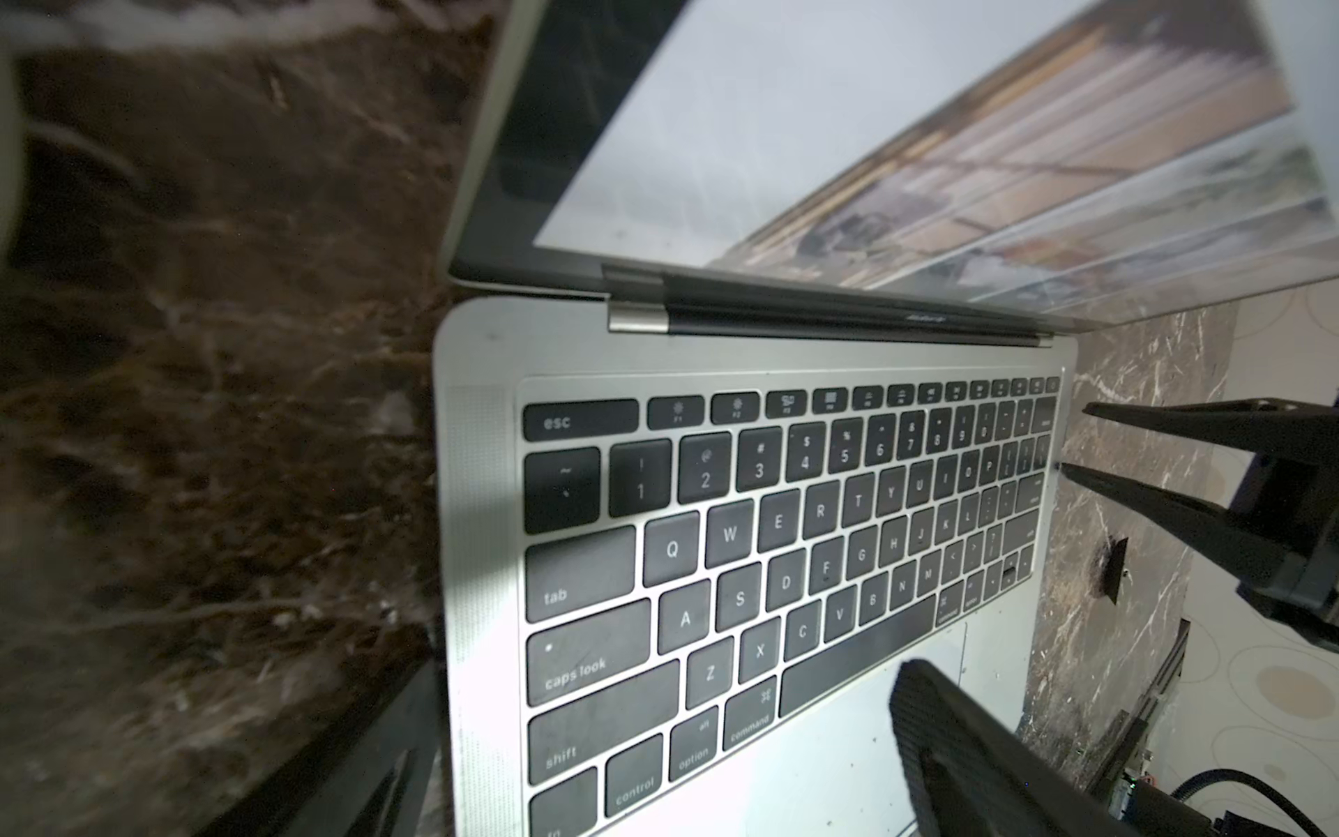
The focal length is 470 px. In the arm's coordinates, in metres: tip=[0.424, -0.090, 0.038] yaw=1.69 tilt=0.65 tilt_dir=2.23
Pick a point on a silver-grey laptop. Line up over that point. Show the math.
Silver-grey laptop: at (802, 219)
Going straight down, the gripper lands at: (614, 627)
Offset right in the image ≈ 0.012 m
Offset up in the image ≈ 0.081 m
Image right, in the arm's axes = (cos(yaw), sin(yaw)) = (cos(1.69), sin(1.69)) = (-0.119, 0.993)
Image up, in the arm's axes = (-sin(yaw), cos(yaw)) = (-0.993, -0.119)
Move = offset right × image right + offset up × image up = 0.012 × (-0.119, 0.993) + 0.081 × (-0.993, -0.119) = (-0.082, 0.002) m
Goal = tip + move = (0.424, -0.090) + (-0.082, 0.002) = (0.342, -0.088) m
Distance to move = √((-0.082)² + 0.002²) = 0.082 m
Lined up before moving (within 0.02 m)? 0.082 ≥ 0.02, so no
